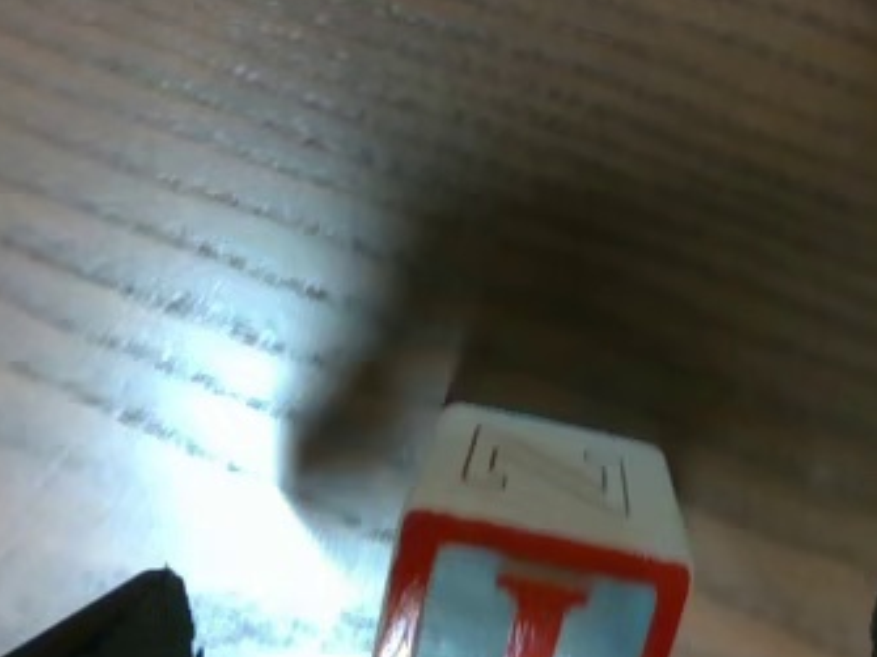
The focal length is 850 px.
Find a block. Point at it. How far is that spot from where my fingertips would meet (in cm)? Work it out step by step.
Where the fingertips would meet: at (518, 637), depth ~ 9.5 cm
Block: at (543, 556), depth ~ 8.4 cm
Ahead = object depth - fingertip depth = 8.4 - 9.5 = -1.1 cm
Right of the fingertips ~ 0.2 cm
Down from the fingertips ~ -1.2 cm
Total distance = sqrt(ahead**2 + right**2 + down**2) = sqrt((-1.1)**2 + 0.2**2 + (-1.2)**2) = 1.6 cm
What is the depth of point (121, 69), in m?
0.105
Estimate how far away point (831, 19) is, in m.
0.100
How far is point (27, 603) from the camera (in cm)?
12.3
